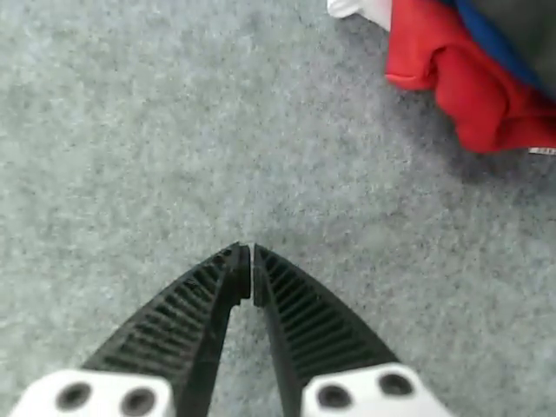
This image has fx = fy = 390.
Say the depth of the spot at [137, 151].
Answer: Approx. 13.4 cm.
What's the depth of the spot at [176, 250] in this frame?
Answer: Approx. 13.3 cm.
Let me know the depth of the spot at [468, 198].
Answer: Approx. 14.5 cm.
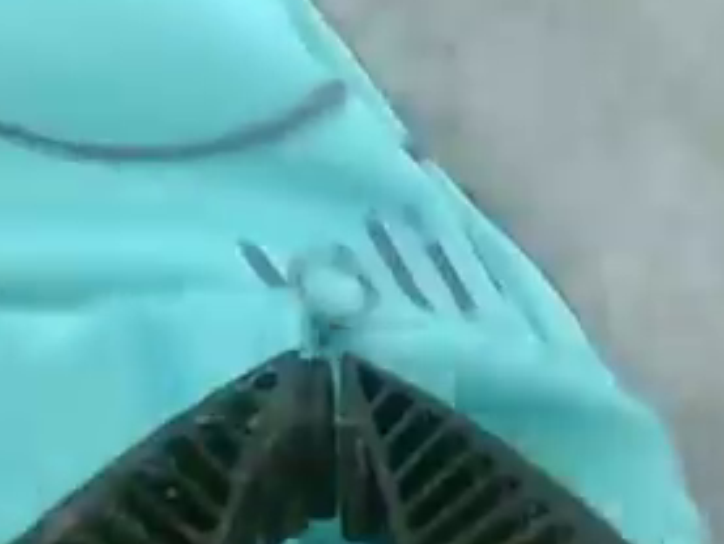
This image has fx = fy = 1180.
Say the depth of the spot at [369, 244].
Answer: Approx. 16.8 cm.
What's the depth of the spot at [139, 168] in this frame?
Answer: Approx. 16.7 cm.
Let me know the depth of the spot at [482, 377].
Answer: Approx. 16.6 cm.
